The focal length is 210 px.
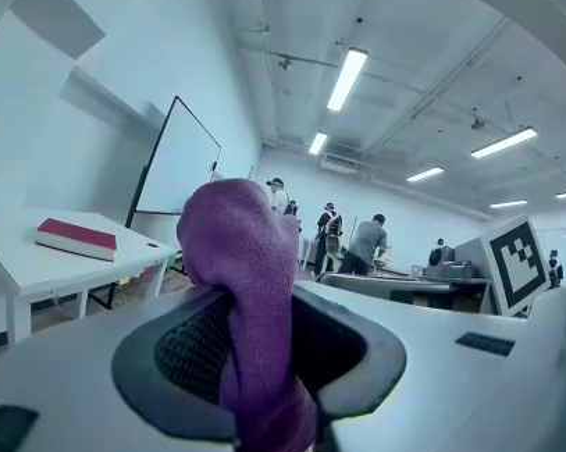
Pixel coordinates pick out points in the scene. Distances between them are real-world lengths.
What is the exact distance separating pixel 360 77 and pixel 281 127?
95.84 inches

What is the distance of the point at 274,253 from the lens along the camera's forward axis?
102mm

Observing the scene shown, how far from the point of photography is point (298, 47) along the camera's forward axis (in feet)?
6.891

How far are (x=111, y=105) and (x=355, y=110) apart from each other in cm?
379.3

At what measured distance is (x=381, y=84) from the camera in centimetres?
257.6

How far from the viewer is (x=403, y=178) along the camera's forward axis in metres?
5.194

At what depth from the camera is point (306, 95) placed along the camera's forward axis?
3252 mm

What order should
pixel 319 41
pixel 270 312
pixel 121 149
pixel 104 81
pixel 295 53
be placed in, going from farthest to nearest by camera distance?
pixel 295 53 → pixel 319 41 → pixel 121 149 → pixel 104 81 → pixel 270 312

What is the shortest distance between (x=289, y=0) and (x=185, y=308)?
2668 mm

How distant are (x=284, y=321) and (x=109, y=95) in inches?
57.59

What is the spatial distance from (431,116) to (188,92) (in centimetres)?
383.4

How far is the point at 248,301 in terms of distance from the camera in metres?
0.098

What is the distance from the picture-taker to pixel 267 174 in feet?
17.032

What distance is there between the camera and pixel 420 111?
2899 mm

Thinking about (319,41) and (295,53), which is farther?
(295,53)

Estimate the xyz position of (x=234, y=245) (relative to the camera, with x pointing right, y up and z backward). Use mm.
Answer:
(-23, -10, -100)

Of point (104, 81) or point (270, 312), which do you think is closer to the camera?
point (270, 312)

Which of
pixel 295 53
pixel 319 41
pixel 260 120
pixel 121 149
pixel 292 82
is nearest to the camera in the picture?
pixel 121 149

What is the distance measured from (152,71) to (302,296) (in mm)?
1619

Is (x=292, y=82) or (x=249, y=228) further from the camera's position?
(x=292, y=82)

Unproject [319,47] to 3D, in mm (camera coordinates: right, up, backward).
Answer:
(536, 2167, -2043)

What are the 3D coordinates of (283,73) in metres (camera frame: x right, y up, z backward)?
(0.068, 2.355, -2.731)

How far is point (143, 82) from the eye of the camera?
96.4cm
